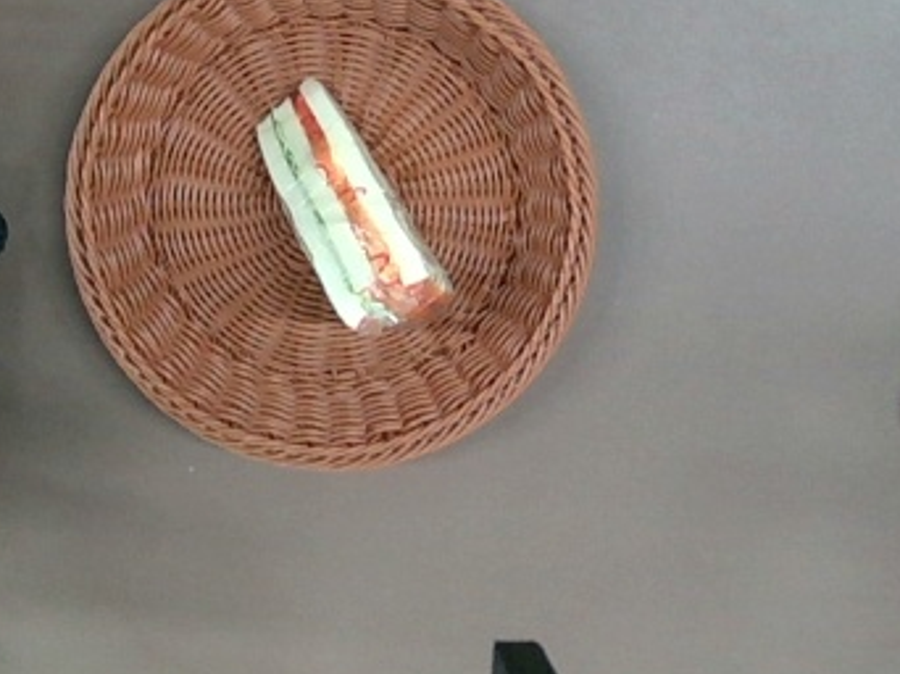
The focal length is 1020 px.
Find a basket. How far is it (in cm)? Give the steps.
Position in the image: (153, 296)
Edges: (64, 205), (593, 205)
Apparent size = 593 - 64 = 529 px
True size: about 29.1 cm
Depth = focal length * true size / apparent size = 1020 * 29.1 / 529 = 56.1 cm
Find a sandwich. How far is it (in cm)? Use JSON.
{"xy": [351, 211], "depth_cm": 51.6}
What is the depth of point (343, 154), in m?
0.536
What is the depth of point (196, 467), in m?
0.644
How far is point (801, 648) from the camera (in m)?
0.656
